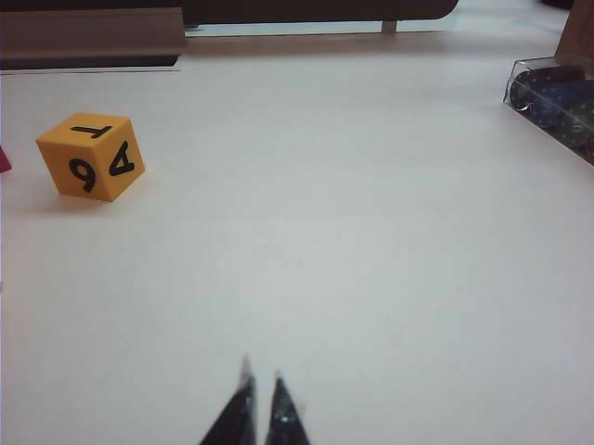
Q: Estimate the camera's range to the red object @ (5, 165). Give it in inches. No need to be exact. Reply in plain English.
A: Measured from the camera, the red object @ (5, 165) is 15 in away.
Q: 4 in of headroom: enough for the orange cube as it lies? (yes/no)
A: Yes
